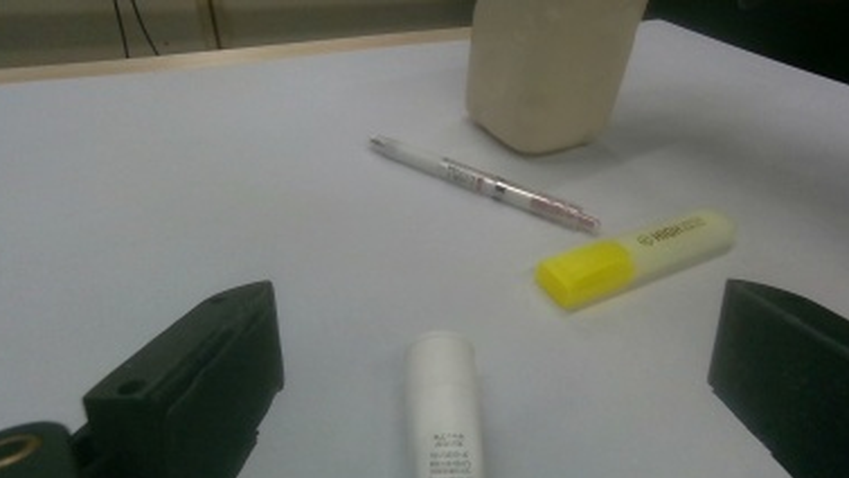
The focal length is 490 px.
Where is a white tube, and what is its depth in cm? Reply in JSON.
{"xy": [442, 375], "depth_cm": 15.3}
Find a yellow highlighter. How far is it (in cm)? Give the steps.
Pixel: (597, 269)
Edge pixels: (629, 235), (645, 280)
Size in pixels = sqrt((645 - 629)**2 + (280 - 235)**2) = 48 px
Actual size ~ 2.2 cm
Depth = focal length * actual size / size in pixels = 490 * 2.2 / 48 = 22.5 cm
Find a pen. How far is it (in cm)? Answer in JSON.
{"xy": [548, 208], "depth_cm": 26.3}
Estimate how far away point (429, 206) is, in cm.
26.6
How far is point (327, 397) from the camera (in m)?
0.17
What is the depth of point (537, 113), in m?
0.29
